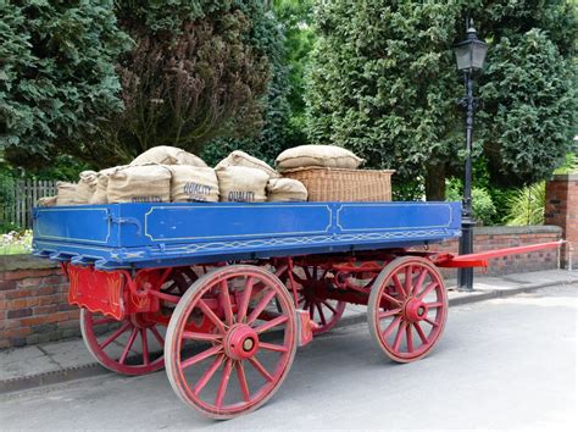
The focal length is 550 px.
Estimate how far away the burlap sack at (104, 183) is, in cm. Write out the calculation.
Endpoints: (119, 166), (90, 203)
True size ≈ 31.6 cm
Size in pixels = √((119 - 90)² + (203 - 166)²) = 47 px
Depth = focal length · true size / size in pixels = 550 · 31.6 / 47 = 369.8 cm
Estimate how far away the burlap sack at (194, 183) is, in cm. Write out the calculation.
Endpoints: (171, 183), (218, 183)
True size ≈ 30.9 cm
Size in pixels = 218 - 171 = 47 px
Depth = focal length · true size / size in pixels = 550 · 30.9 / 47 = 361.6 cm
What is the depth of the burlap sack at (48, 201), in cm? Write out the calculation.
Endpoints: (37, 202), (56, 200)
True size ≈ 15.1 cm
Size in pixels = √((56 - 37)² + (202 - 200)²) = 19 px
Depth = focal length · true size / size in pixels = 550 · 15.1 / 19 = 437.1 cm
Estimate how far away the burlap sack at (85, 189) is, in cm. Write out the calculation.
Endpoints: (89, 170), (82, 204)
True size ≈ 25.2 cm
Size in pixels = √((89 - 82)² + (204 - 170)²) = 35 px
Depth = focal length · true size / size in pixels = 550 · 25.2 / 35 = 396.0 cm
